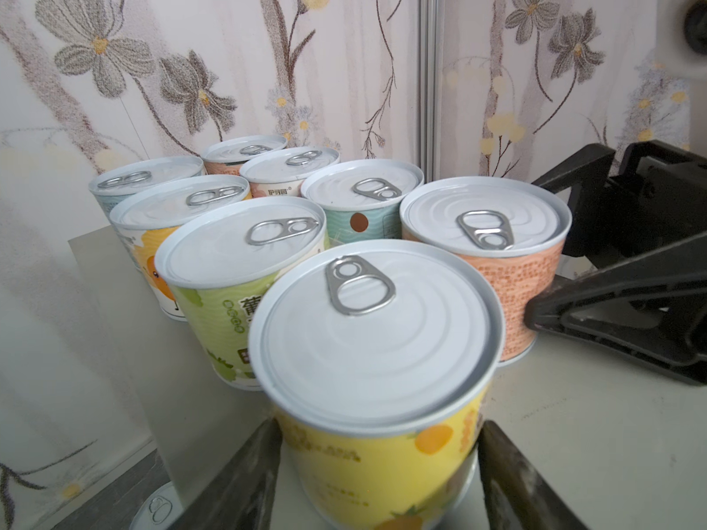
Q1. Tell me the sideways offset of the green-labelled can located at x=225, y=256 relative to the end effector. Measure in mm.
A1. Maybe 63 mm to the left.

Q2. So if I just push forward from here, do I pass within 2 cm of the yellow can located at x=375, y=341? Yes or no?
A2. No.

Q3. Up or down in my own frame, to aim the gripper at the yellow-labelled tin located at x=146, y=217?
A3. Go up.

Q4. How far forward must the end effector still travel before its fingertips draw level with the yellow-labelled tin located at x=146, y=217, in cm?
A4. 9.5 cm along the approach axis.

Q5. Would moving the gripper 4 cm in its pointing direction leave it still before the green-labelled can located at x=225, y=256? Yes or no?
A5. Yes.

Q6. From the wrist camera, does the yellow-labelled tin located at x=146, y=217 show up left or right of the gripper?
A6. Going by the photo, left.

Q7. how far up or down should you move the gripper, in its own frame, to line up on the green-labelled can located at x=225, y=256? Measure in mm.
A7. Move 34 mm up.

